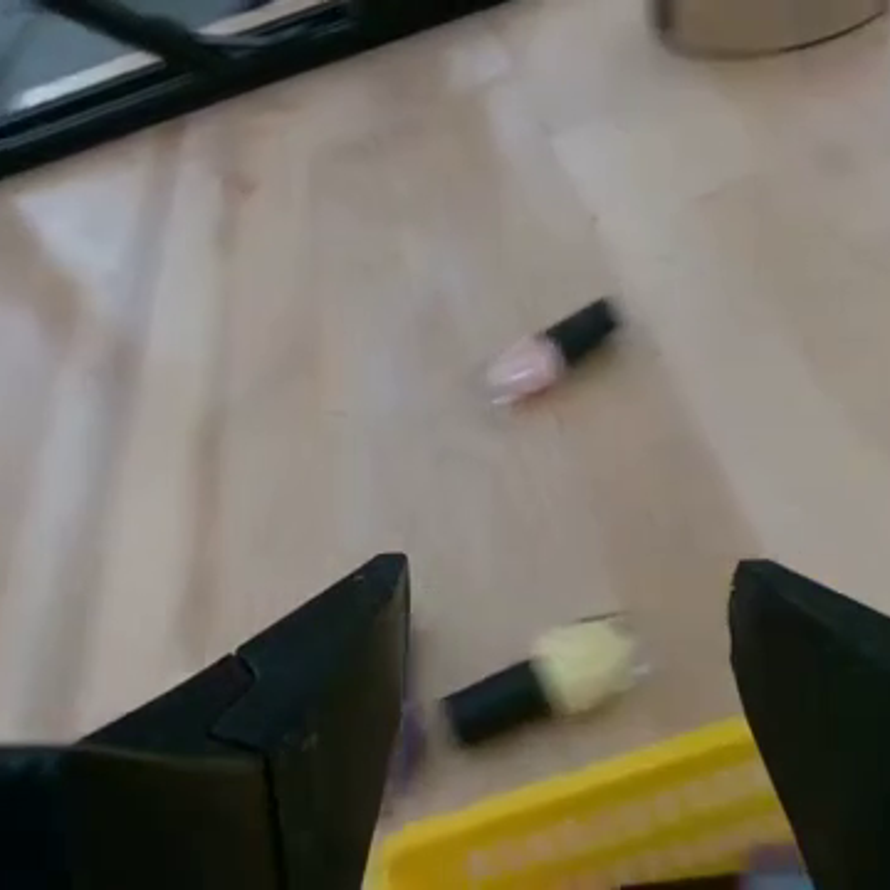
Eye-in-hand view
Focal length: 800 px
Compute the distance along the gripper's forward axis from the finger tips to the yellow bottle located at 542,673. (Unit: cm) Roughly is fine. About 9 centimeters.
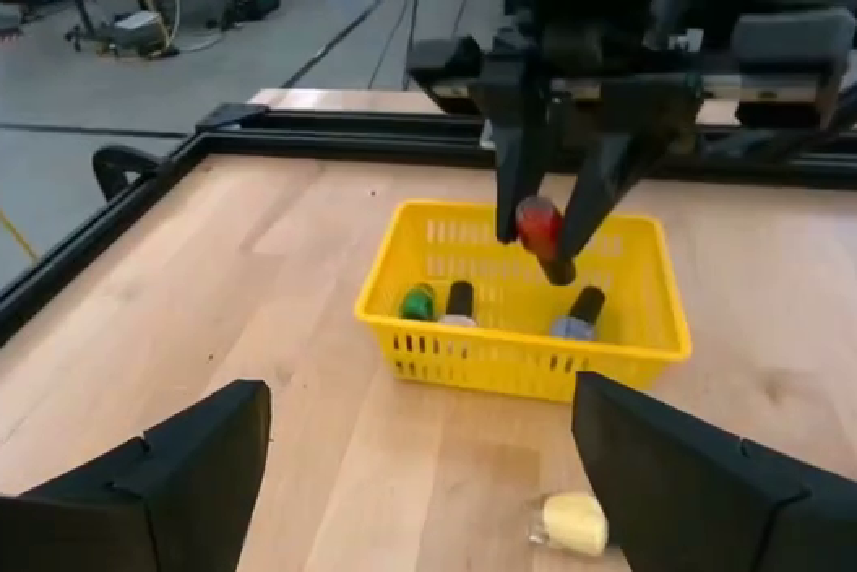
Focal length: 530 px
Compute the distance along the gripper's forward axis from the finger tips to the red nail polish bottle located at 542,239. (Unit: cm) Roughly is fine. About 13 centimeters.
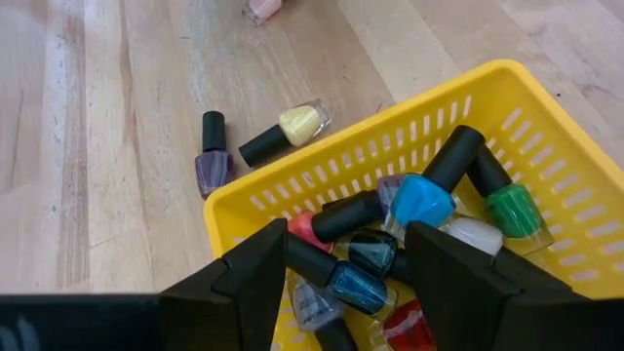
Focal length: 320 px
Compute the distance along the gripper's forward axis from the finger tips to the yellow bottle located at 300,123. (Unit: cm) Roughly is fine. About 10 centimeters.
